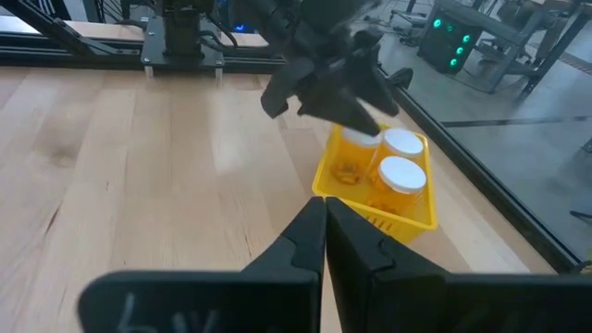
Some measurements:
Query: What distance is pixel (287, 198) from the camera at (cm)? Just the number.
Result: 32.8
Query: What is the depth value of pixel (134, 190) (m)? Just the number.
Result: 0.298
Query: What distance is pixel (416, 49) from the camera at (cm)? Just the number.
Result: 370.6
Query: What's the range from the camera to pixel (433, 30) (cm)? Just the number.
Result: 333.1
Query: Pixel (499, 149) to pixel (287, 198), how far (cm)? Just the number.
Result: 253.0
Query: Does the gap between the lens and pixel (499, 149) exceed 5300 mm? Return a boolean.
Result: False
